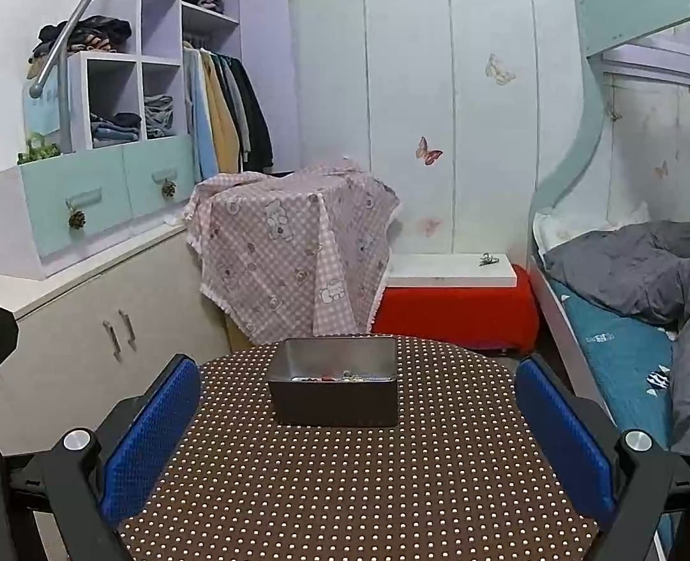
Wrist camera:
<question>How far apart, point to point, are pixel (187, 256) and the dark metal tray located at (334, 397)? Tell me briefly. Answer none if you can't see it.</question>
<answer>approx 967 mm</answer>
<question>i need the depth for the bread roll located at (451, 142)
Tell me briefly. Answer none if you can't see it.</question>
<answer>none</answer>
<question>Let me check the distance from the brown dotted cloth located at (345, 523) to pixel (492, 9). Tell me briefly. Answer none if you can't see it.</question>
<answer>Around 1870 mm.</answer>
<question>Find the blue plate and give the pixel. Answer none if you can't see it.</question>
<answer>none</answer>
